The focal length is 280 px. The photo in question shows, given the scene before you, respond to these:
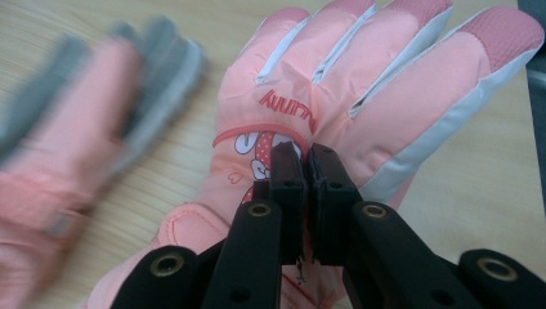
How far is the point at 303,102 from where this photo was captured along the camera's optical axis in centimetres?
11.9

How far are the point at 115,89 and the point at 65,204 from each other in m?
0.068

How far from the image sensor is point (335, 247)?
78 millimetres

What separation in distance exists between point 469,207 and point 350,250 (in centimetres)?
15.4

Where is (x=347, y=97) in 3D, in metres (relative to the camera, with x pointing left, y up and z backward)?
(-0.031, 0.024, -0.117)

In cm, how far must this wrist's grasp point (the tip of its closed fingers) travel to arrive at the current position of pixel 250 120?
3.1

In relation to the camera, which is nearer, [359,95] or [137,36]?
[359,95]

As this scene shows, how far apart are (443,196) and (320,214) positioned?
0.150m

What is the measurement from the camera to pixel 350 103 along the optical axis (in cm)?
11.6

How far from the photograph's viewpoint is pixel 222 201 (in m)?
0.099

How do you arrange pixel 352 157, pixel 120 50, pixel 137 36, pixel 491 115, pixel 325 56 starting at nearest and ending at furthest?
1. pixel 352 157
2. pixel 325 56
3. pixel 120 50
4. pixel 491 115
5. pixel 137 36

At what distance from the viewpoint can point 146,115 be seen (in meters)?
0.183

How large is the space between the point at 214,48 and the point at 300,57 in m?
0.140

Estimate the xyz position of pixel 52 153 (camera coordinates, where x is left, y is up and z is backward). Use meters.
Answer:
(0.115, 0.000, -0.145)

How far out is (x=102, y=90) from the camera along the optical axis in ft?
0.517

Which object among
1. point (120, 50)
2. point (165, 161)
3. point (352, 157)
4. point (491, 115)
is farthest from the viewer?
point (491, 115)

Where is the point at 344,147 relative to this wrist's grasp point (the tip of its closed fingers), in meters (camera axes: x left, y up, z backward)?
(-0.020, 0.009, -0.001)

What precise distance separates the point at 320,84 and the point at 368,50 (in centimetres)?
2.5

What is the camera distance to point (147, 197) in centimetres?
18.3

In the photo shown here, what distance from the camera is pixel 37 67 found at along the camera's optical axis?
23.5cm

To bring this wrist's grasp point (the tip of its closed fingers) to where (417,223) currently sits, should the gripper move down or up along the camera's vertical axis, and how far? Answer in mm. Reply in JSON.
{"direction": "down", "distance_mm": 38}

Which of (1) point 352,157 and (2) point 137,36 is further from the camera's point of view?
(2) point 137,36

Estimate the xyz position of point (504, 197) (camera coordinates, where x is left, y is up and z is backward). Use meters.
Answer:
(-0.156, -0.029, -0.187)

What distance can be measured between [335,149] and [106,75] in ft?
0.451

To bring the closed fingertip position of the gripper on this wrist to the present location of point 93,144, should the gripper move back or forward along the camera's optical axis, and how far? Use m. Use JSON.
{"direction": "forward", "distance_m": 0.039}

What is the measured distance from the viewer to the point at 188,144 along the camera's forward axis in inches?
7.96

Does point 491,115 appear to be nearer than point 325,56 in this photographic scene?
No
